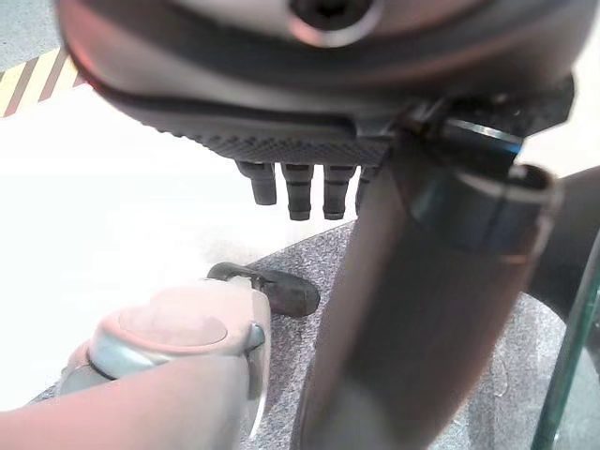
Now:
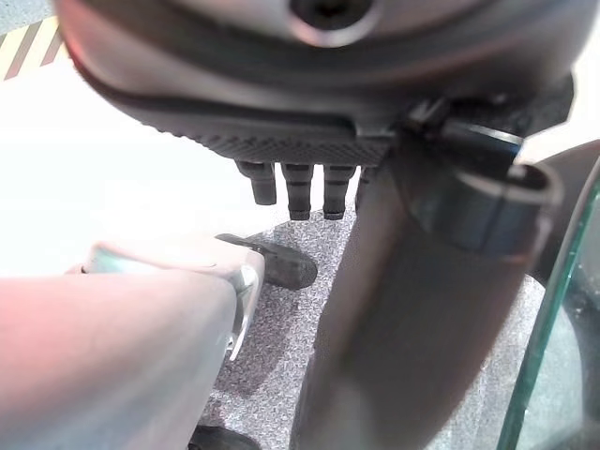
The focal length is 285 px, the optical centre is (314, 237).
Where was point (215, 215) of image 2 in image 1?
[213, 243]
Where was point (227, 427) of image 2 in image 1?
out of view
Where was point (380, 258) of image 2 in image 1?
on the gripper
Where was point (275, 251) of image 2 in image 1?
[274, 280]
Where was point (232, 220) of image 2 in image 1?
[231, 248]
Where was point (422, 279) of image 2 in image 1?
on the gripper
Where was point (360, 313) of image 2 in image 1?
on the gripper
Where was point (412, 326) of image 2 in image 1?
on the gripper
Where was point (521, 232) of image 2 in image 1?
on the gripper
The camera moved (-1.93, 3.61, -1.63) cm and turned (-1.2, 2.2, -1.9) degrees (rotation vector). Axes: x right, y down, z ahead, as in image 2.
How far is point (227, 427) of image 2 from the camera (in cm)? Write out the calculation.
Match in image 1: out of view, so can't triangulate
Depth: about 52.4 cm
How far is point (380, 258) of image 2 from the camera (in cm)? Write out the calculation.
Match in image 1: it moves with the camera, so can't triangulate
Depth: about 6.8 cm
